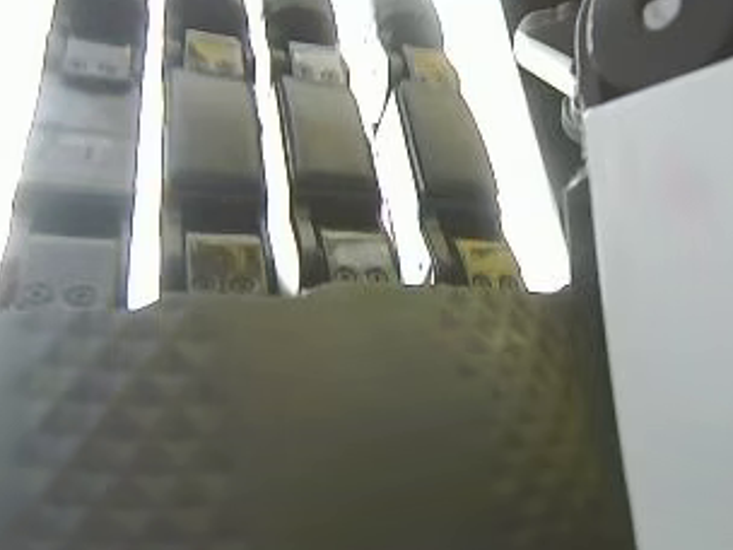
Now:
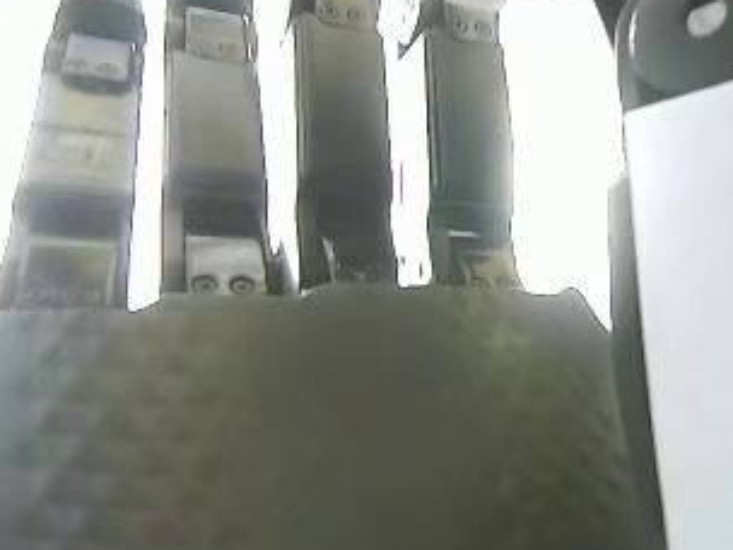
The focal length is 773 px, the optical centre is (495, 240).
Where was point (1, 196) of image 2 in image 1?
out of view
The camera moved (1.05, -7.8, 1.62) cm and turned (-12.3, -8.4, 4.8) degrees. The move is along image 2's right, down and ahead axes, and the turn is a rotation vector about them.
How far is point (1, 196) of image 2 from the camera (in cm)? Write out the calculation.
Match in image 1: out of view, so can't triangulate
Estimated depth ≈ 33.1 cm
